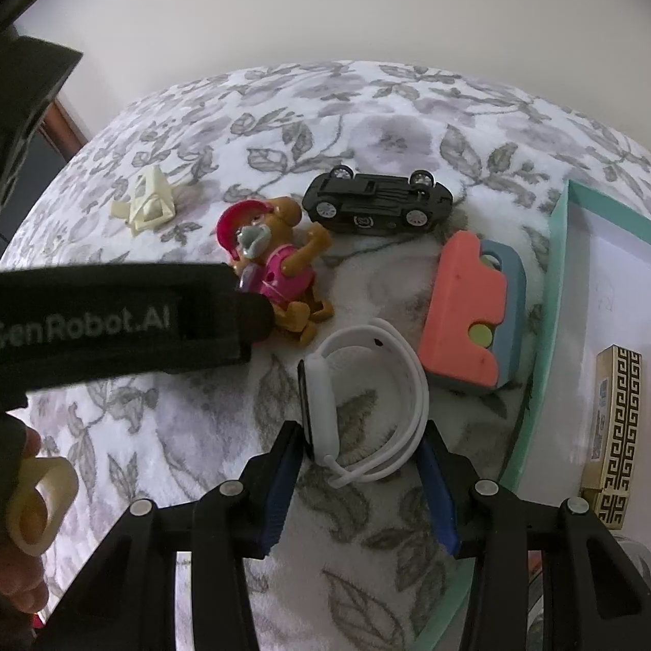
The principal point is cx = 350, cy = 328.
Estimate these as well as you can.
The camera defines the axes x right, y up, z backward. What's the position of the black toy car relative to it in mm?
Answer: 12, 67, -140
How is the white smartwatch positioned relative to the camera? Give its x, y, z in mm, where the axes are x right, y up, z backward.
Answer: -13, -21, -109
